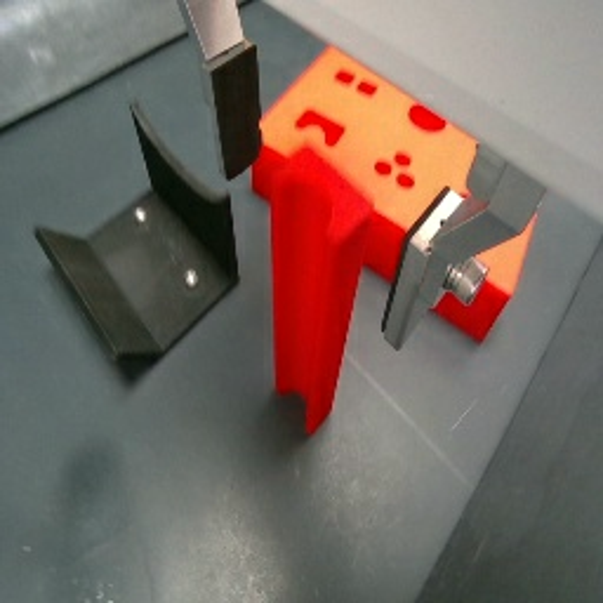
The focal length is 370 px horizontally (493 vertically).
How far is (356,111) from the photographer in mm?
339

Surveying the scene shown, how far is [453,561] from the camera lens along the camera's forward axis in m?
0.211

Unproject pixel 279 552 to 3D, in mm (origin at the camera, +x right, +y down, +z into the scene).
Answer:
(-9, 115, 223)

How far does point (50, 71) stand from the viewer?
1.327ft

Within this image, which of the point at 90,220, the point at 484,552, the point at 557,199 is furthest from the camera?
the point at 557,199

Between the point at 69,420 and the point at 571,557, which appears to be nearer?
the point at 571,557

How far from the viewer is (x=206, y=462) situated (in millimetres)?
246

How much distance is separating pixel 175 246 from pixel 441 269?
25.4cm

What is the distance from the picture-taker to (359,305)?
0.305 m

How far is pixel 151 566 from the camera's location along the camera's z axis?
0.715 ft

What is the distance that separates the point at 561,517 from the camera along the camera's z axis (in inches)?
7.65

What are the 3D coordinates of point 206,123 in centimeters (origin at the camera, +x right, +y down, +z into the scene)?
(-9.8, -14.8, 40.7)

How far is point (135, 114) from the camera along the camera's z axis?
0.297 meters

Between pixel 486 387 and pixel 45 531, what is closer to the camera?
pixel 45 531

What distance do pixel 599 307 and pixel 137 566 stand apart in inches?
13.96

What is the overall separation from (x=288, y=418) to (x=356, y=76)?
10.28 inches

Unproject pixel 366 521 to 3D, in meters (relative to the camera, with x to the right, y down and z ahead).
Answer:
(0.045, 0.105, 0.232)

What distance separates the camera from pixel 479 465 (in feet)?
0.819

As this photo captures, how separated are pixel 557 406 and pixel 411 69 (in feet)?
0.802

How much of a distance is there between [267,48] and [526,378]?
41.5 centimetres

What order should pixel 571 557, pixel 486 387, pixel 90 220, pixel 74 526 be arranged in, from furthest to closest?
pixel 90 220 > pixel 486 387 > pixel 74 526 > pixel 571 557

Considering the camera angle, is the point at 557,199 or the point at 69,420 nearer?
the point at 69,420

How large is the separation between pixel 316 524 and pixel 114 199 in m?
0.286
